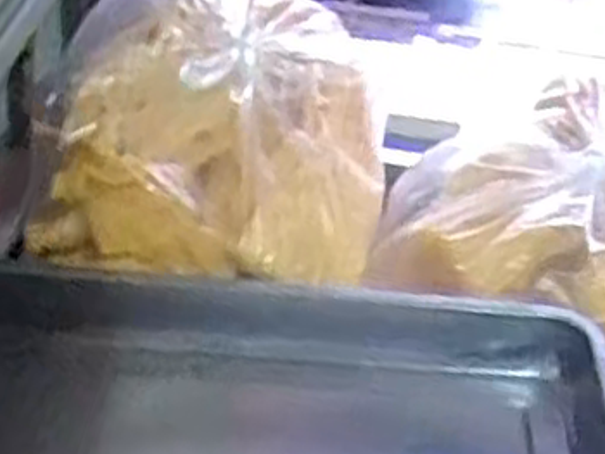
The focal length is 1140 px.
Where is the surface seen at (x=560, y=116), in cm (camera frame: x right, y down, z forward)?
(22.9, -9.8, 100.5)

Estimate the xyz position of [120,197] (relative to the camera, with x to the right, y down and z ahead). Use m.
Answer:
(-0.130, -0.021, 0.821)

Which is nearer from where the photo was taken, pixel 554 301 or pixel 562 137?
pixel 554 301

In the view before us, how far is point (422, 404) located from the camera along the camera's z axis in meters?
0.819

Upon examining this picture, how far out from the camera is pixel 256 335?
80.5 centimetres

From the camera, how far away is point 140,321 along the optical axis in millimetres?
796

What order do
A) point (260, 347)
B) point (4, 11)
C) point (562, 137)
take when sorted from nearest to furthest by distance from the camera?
point (4, 11) → point (260, 347) → point (562, 137)

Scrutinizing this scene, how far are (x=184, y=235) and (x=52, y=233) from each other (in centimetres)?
9.9

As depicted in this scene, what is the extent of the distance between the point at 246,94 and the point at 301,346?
0.200 meters

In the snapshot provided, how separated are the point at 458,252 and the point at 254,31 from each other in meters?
0.243

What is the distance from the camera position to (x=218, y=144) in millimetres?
869

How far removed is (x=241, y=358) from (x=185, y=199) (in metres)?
0.119

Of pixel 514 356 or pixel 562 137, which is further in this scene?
pixel 562 137

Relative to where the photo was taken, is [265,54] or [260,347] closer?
[260,347]

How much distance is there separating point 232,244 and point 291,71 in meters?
0.159

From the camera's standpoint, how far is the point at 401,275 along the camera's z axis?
92.2cm

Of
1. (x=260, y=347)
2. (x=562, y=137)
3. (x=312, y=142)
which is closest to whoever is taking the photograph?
(x=260, y=347)

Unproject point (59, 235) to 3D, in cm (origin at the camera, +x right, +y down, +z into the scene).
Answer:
(-17.7, 0.7, 84.2)

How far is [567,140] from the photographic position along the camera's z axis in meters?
0.994

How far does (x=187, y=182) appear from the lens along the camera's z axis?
0.816m

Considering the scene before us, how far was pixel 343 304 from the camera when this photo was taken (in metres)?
0.810

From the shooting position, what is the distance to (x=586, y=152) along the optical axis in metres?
0.948

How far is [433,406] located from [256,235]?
0.178 m
